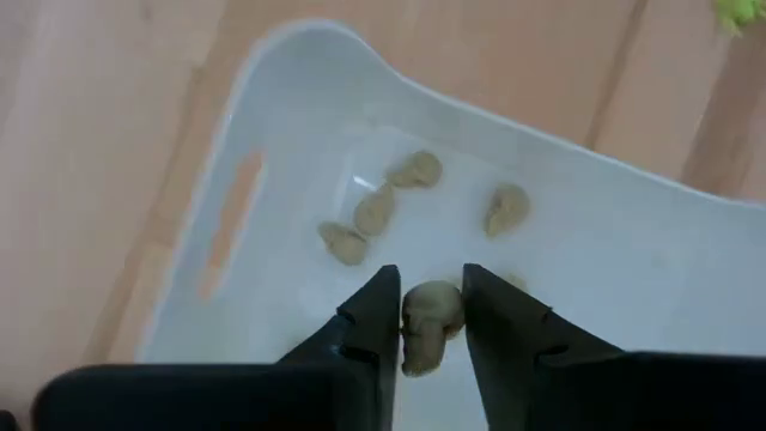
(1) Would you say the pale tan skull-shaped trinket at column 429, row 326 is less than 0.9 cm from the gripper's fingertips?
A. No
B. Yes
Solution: A
